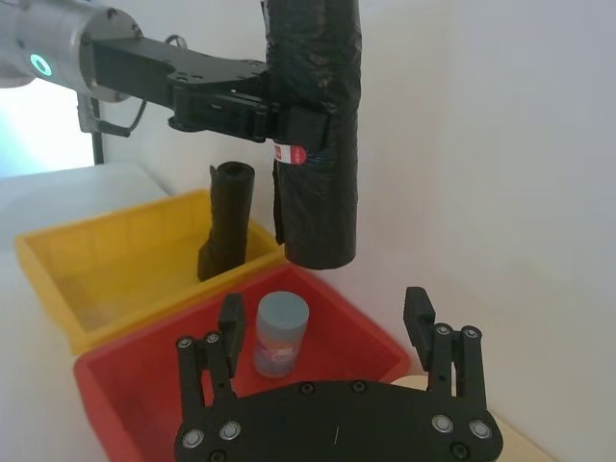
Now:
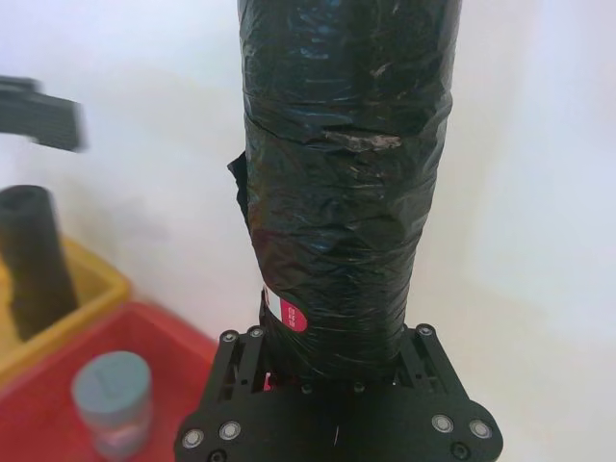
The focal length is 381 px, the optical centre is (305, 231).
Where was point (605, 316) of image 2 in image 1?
out of view
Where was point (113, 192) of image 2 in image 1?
hidden
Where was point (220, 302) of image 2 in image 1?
[368, 269]
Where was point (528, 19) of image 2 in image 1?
out of view
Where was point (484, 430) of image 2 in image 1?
on the gripper
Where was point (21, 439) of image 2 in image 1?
hidden
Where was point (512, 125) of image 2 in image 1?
out of view
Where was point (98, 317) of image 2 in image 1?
[266, 269]
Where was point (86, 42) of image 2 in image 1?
hidden
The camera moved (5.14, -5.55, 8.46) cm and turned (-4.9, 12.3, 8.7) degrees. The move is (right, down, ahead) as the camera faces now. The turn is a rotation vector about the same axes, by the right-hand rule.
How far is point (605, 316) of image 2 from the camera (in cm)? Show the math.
In image 1: out of view, so can't triangulate
Depth ≈ 16.3 cm
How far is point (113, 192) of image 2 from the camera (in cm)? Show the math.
In image 1: hidden, so can't triangulate
Depth ≈ 31.7 cm
